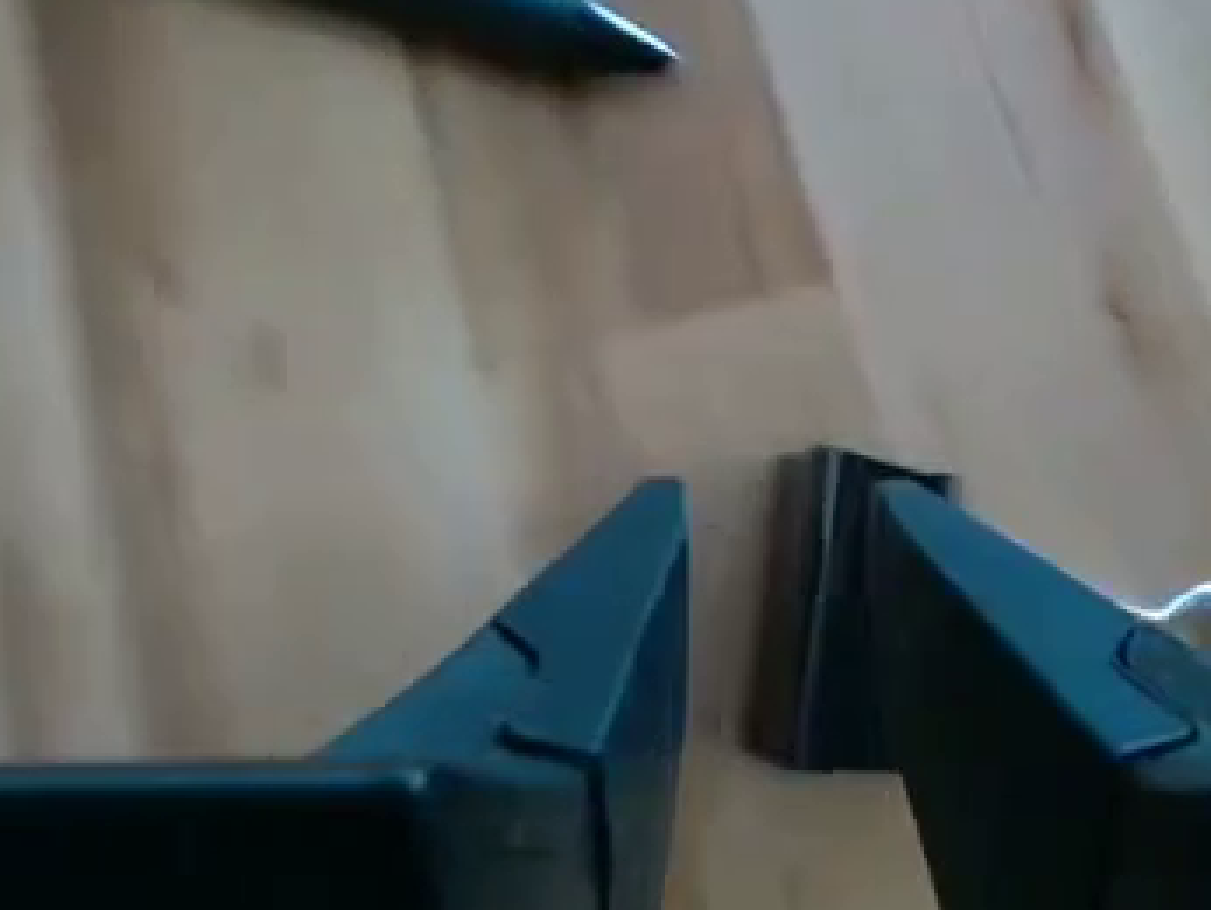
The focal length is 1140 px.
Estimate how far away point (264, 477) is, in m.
0.13
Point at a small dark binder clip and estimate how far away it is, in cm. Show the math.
Position in the image: (813, 617)
Edges: (794, 769), (870, 456)
Span in the image = sqrt((870 - 794)^2 + (769 - 456)^2) = 322 px
True span ≈ 3.5 cm
Distance from the camera = focal length * true span / span in the image = 1140 * 3.5 / 322 = 12.4 cm
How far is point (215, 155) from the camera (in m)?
0.14
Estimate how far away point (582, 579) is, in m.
0.08
